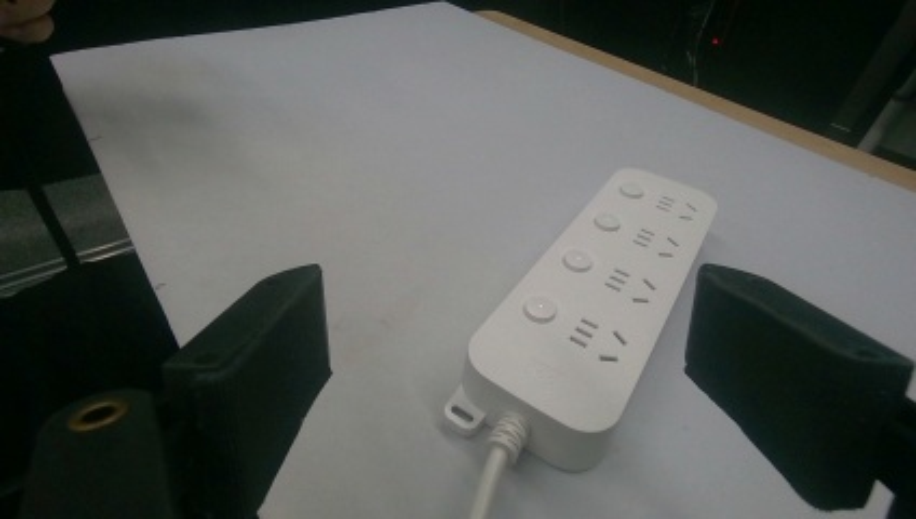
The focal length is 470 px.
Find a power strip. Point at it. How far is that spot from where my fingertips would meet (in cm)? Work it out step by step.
Where the fingertips would meet: pixel (494, 286), depth ≈ 11.2 cm
Power strip: pixel (599, 295), depth ≈ 22.5 cm
Forward = object depth − fingertip depth = 22.5 − 11.2 = 11.3 cm
Right of the fingertips ≈ 5.9 cm
Down from the fingertips ≈ 1.1 cm
Straight-line distance = √(forward² + right² + down²) = √(11.3² + 5.9² + 1.1²) = 12.8 cm
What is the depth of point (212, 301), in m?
0.25
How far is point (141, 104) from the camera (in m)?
0.41
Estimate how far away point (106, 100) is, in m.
0.41
